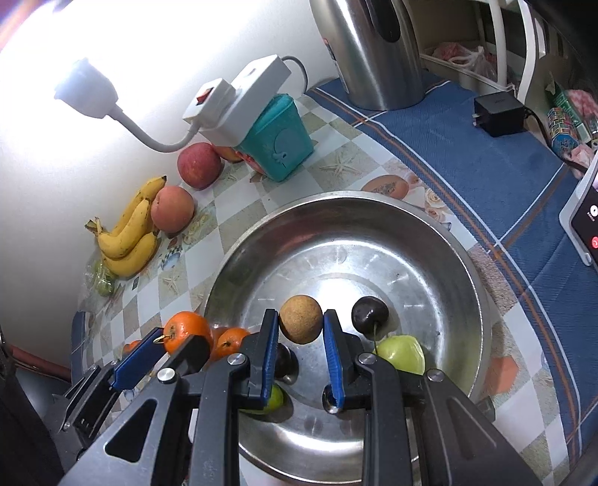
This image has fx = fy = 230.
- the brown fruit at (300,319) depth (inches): 4.5
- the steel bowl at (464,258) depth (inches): 4.8
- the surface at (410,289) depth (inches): 6.4
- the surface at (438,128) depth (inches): 8.1
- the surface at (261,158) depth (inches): 9.2
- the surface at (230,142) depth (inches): 7.6
